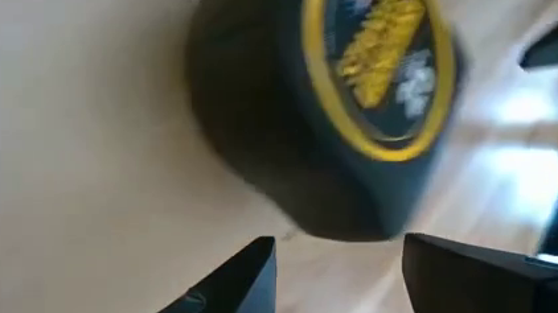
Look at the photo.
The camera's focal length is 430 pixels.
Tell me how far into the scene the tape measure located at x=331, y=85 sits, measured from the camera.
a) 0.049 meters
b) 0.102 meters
b
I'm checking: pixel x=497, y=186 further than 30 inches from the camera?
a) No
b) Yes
a
